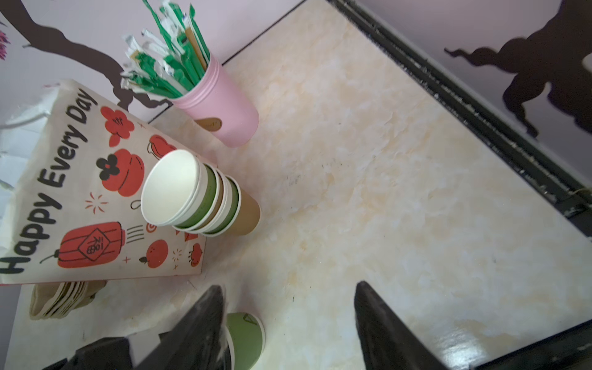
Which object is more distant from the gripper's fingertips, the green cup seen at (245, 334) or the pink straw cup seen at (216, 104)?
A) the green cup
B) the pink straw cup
B
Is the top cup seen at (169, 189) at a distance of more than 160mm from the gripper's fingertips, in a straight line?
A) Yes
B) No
A
